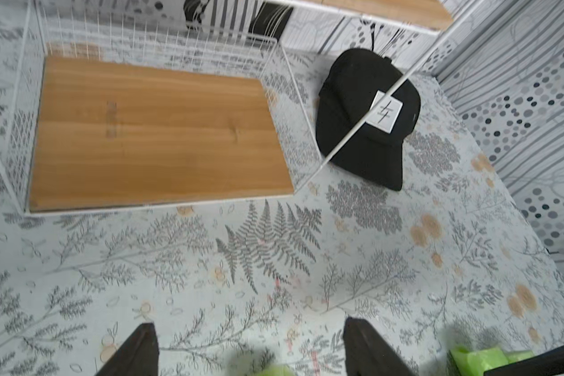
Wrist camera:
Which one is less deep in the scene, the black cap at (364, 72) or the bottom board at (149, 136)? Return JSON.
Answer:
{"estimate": "bottom board"}
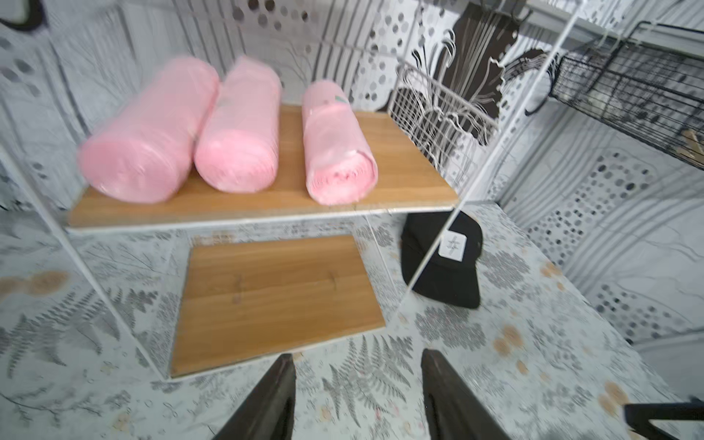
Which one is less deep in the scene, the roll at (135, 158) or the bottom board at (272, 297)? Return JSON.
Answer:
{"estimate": "roll"}
